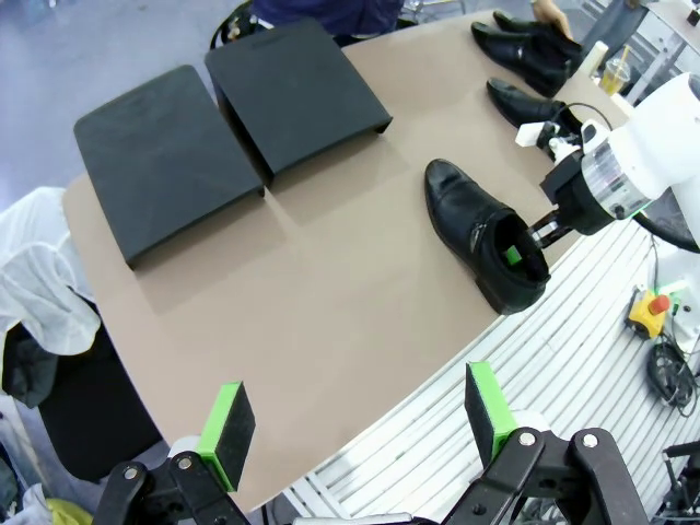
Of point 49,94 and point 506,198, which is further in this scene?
point 49,94

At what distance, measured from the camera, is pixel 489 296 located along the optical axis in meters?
0.54

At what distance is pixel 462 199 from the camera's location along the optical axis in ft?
1.82

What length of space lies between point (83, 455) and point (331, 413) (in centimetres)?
83.0

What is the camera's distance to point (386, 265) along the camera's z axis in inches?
22.15

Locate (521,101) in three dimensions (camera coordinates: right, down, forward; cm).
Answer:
(32.5, -32.5, 67.6)

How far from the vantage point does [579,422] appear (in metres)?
0.63

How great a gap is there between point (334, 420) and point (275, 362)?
0.345ft

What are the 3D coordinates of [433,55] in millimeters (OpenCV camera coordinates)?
(176, -467, 770)

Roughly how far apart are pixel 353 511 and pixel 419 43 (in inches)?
36.59

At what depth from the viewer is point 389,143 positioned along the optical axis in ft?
2.13

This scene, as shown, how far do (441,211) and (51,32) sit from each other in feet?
11.34

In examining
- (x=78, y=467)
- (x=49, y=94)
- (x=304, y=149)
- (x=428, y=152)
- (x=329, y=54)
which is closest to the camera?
(x=304, y=149)

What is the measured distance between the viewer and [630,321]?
0.72 m

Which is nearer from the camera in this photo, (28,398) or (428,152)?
(428,152)

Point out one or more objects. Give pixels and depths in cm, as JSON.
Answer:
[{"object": "stand", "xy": [165, 153], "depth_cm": 49.4}, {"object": "tan table", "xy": [329, 296], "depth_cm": 53.5}]

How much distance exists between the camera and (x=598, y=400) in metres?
0.65

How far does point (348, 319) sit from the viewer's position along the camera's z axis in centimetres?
52.5
